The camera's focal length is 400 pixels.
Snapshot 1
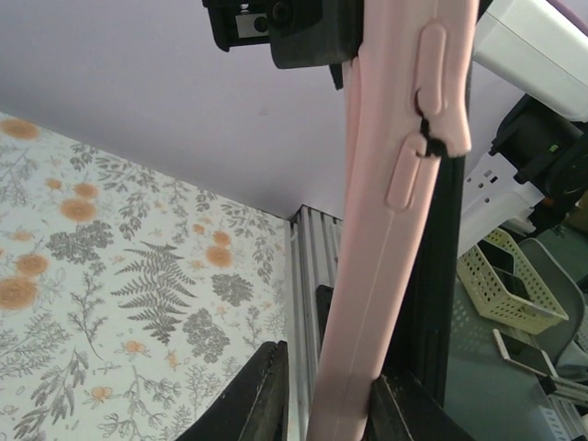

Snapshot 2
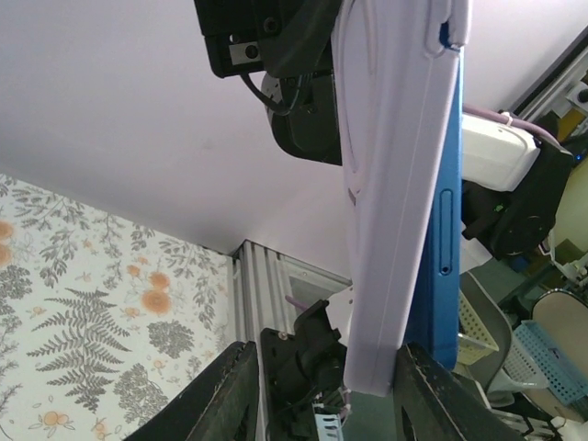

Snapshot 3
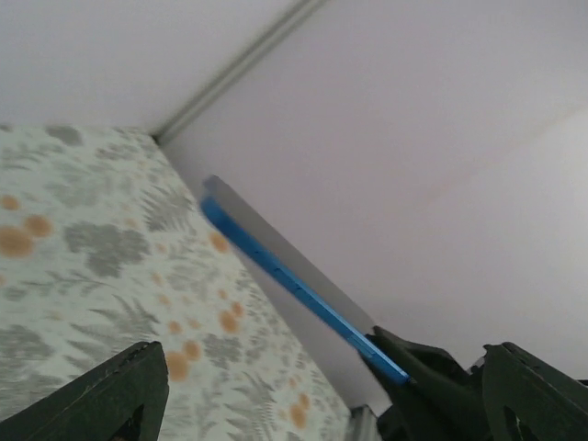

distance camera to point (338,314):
19 centimetres
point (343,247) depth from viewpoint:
80 centimetres
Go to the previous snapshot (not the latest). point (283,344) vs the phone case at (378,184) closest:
the phone case at (378,184)
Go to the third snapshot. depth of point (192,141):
84 centimetres
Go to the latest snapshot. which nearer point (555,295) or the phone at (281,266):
the phone at (281,266)
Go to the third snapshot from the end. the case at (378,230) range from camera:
7 centimetres
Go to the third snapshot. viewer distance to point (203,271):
69 centimetres
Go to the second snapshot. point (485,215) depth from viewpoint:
39 centimetres
